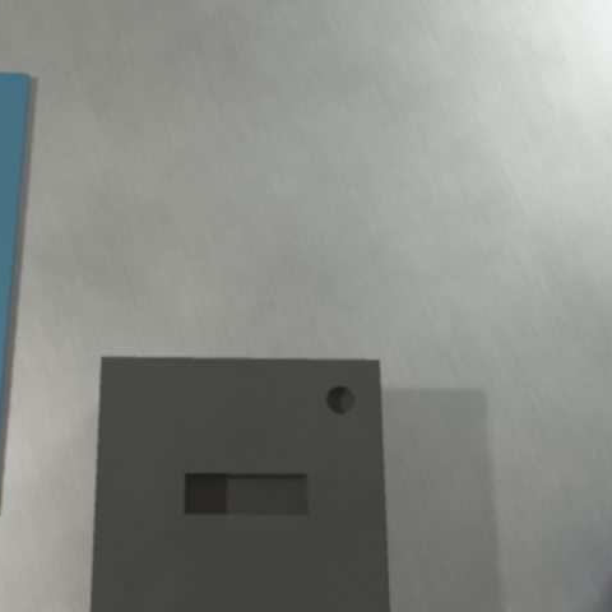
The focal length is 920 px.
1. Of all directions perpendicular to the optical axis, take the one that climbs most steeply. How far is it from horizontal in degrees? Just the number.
17
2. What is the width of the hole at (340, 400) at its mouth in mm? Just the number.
8
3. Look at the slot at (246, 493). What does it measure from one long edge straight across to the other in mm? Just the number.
10
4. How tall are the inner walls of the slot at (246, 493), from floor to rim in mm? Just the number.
13
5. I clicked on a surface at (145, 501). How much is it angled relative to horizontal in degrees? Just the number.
0
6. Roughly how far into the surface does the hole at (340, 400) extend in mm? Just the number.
5
